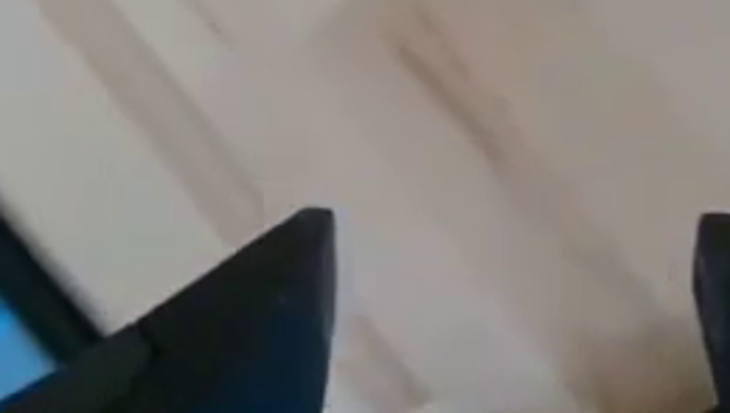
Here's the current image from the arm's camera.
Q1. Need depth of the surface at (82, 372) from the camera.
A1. around 70 mm

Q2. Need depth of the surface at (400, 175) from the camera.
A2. around 350 mm

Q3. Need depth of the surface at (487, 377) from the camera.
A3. around 370 mm

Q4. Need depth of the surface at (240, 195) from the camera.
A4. around 365 mm

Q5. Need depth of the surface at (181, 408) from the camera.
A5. around 65 mm

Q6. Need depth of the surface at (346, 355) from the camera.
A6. around 379 mm

